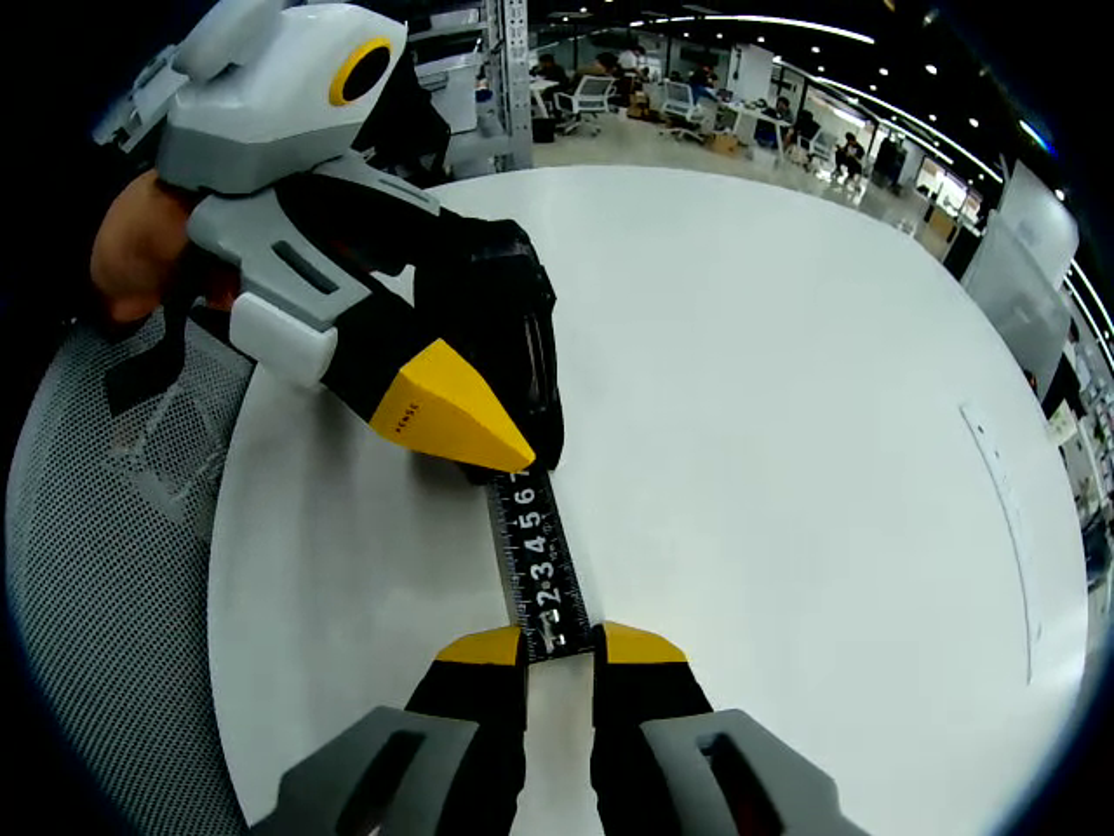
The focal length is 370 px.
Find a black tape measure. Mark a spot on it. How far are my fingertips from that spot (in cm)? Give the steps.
Where the fingertips would meet: at (572, 611), depth ≈ 12.5 cm
Black tape measure: at (535, 561), depth ≈ 11.8 cm
Ahead = object depth - fingertip depth = 11.8 - 12.5 = -0.7 cm
Right of the fingertips ≈ -1.3 cm
Down from the fingertips ≈ -2.2 cm
Total distance = sqrt(ahead^2 + right^2 + down^2) = sqrt((-0.7)^2 + (-1.3)^2 + (-2.2)^2) = 2.6 cm
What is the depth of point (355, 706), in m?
0.107
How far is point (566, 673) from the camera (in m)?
0.119
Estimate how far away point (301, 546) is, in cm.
14.2
